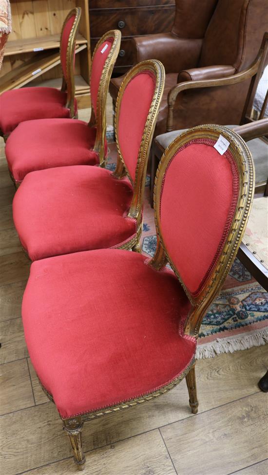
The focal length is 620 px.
The distance from the camera to the surface at (x=183, y=220) comes out to 1.44 metres.
The distance from the camera to the red upholstered chair back near (x=202, y=206) comes out to 1.36 metres.
The distance from the camera to the red seat cushion near (x=104, y=328) comes out to 1.47 metres.
The distance from the camera to the surface at (x=57, y=351) comes out to 1.44 metres.
